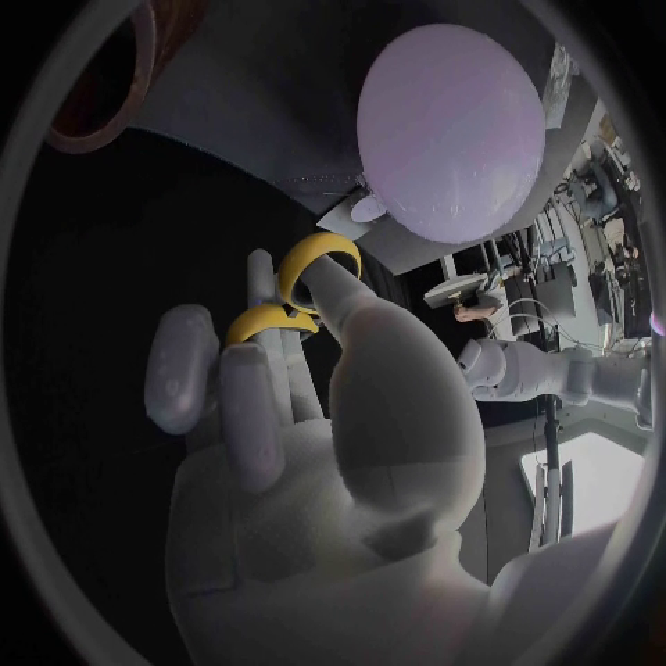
Between point <401, 214> and point <476, 192>, the one closer to the camera is point <476, 192>.
In the comparison between point <323, 200> and point <325, 161>, the closer to the camera is point <325, 161>.
The z-distance from the camera to point <466, 203> is 10.1cm.
In this image, the depth of point <246, 140> is roughly 16.2cm.
Relative to the camera, point <204, 147> sits at a depth of 14.9cm.
